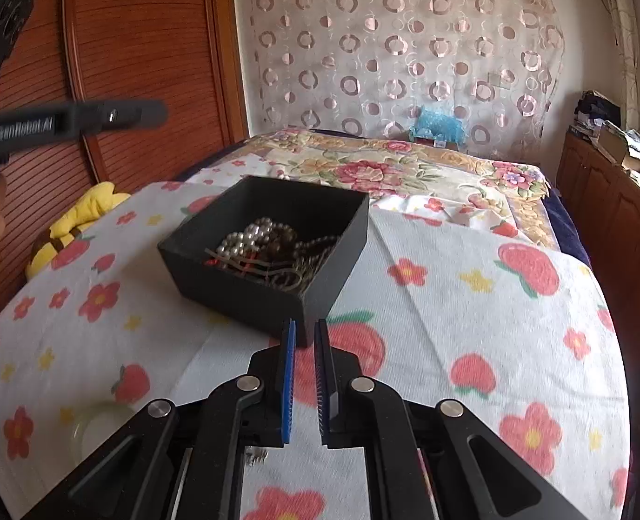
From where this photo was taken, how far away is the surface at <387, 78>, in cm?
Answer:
163.8 cm.
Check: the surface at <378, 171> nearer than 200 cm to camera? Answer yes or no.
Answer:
Yes
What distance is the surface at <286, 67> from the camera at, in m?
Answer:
It's roughly 1.787 m from the lens.
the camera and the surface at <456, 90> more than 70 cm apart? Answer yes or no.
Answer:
Yes
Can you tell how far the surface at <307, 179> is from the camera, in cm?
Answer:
It's about 103.1 cm away.
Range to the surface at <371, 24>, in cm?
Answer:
Around 140.4 cm.
